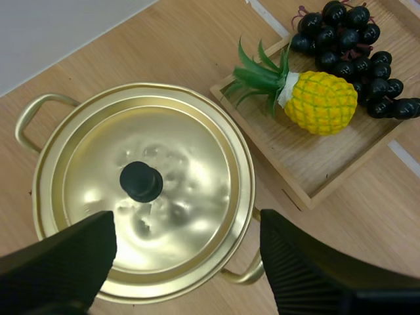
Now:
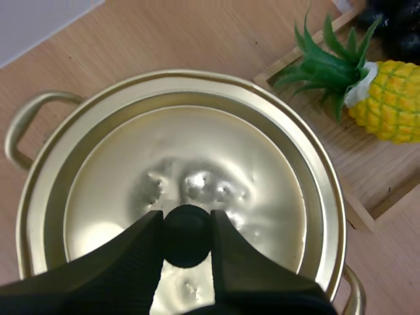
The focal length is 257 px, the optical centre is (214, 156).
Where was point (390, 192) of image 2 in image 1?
[327, 178]
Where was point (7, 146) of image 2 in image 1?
[17, 130]
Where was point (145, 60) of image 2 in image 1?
[128, 78]
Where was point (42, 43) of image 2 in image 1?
[49, 68]
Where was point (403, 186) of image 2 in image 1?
[338, 173]
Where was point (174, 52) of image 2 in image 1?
[151, 72]
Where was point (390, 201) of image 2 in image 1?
[326, 184]
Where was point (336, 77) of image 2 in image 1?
[267, 83]
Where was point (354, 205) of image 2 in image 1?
[293, 186]
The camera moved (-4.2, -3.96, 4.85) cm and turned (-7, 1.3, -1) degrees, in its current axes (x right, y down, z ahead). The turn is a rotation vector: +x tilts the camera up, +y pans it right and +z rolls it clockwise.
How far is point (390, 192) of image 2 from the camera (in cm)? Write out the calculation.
In image 1: (327, 178)
Lens distortion: small
Corrected for the turn = (327, 178) rotated by (7, -1.3, 1) degrees = (320, 148)
Disparity in x = 320 − 390 = -70 px
Pixels from centre = 320 − 214 = 106 px
Depth = (focal length × move right − pixels from centre × move ahead) ÷ disparity = (257 × (-4.2) − 106 × 4.85) ÷ (-70) = (-1079.4 − 514.1) ÷ (-70) = -1593.5 ÷ (-70) = 22.8 cm
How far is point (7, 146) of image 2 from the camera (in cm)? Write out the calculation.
In image 1: (17, 130)
Lens distortion: small
Corrected for the turn = (17, 130) rotated by (7, -1.3, 1) degrees = (4, 93)
Disparity in y = 93 − 146 = -53 px
Pixels from centre = 93 − 156 = -63 px
Depth = (focal length × move down − pixels from centre × move ahead) ÷ disparity = (257 × (-3.96) − (-63) × 4.85) ÷ (-53) = (-1017.72 − (-305.55)) ÷ (-53) = -712.17 ÷ (-53) = 13.4 cm
